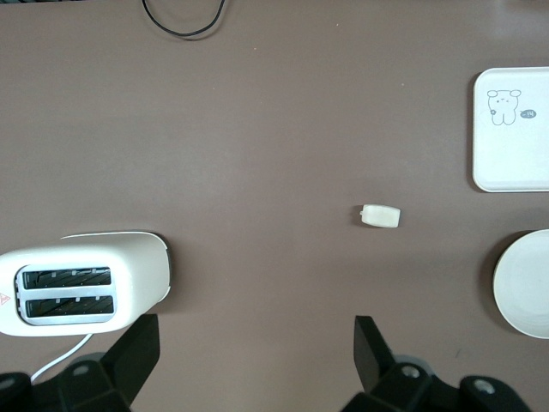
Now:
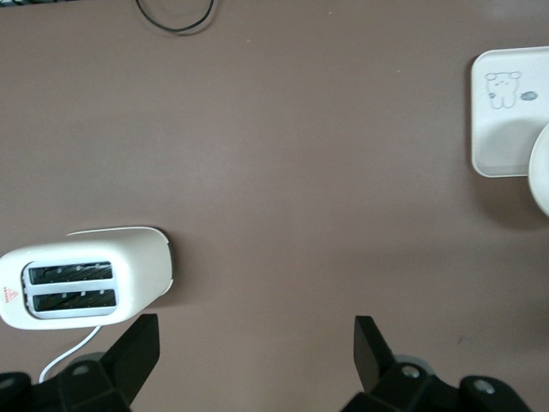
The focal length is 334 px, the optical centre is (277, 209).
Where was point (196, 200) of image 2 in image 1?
[196, 206]
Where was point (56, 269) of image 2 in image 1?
[50, 274]
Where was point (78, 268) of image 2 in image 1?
[73, 272]
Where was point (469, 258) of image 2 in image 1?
[468, 272]
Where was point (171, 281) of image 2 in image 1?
[169, 287]
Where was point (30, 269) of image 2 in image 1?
[24, 273]
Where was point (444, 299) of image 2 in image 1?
[443, 312]
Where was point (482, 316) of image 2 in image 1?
[480, 329]
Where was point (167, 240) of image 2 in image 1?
[166, 246]
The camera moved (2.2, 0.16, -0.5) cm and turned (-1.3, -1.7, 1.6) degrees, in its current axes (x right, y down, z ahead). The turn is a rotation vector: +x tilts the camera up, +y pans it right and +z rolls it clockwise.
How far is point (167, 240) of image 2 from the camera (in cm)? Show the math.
In image 1: (166, 246)
Lens distortion: small
With the camera's turn undone = (166, 246) rotated by (1.3, 1.7, -1.6) degrees = (178, 241)
Parallax in x = 178 - 167 = 11 px
Pixels from centre = 178 - 277 = -99 px
Depth = (focal length * move right - pixels from centre * move ahead) / parallax = (334 * 2.2 - (-99) * (-0.5)) / 11 = (734.8 - 49.5) / 11 = 685.3 / 11 = 62.3 cm
